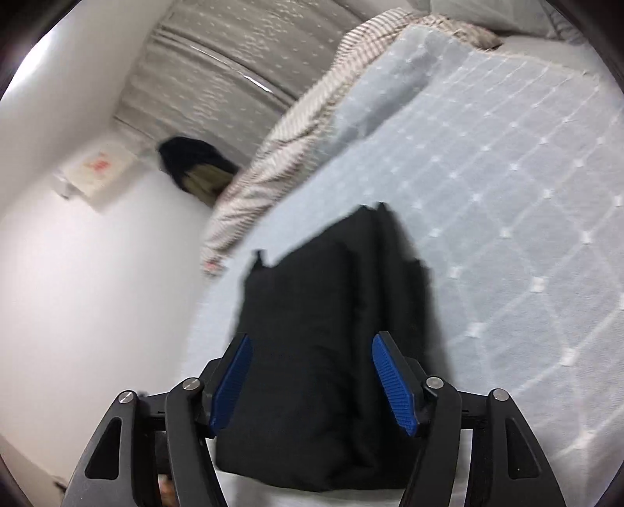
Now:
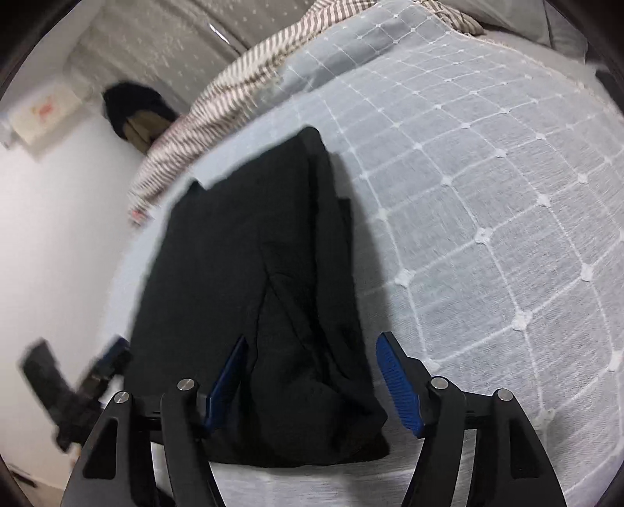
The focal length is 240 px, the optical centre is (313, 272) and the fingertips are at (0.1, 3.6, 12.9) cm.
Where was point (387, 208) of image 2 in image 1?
[458, 266]
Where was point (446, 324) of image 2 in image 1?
[508, 367]
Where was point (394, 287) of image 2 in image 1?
[468, 338]
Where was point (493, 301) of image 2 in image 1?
[546, 343]
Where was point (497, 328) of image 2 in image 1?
[548, 366]
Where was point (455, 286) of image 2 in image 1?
[515, 333]
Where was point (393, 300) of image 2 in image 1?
[466, 350]
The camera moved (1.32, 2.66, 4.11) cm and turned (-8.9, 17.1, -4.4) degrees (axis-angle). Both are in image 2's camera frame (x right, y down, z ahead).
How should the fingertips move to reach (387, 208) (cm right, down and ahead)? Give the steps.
Match in image 1: (458, 266)
Lens distortion: too large to triangulate
Depth by eye ~ 22.1 cm
Right of the camera ~ 7.2 cm
Down from the camera ~ -6.2 cm
Offset = (right, down, depth) - fingertips = (7.2, -6.2, 22.1) - (0.1, 3.6, 12.9) = (7.1, -9.8, 9.2) cm
Would closing now pinch that exact spot? no
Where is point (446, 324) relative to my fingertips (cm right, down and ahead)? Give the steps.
Match in image 1: (508, 367)
Lens distortion: too large to triangulate
Depth by eye ~ 14.7 cm
Right of the camera ~ 9.3 cm
Down from the camera ~ 3.7 cm
Offset = (right, down, depth) - fingertips = (9.3, 3.7, 14.7) - (0.1, 3.6, 12.9) = (9.2, 0.1, 1.8) cm
Would closing now pinch that exact spot? no
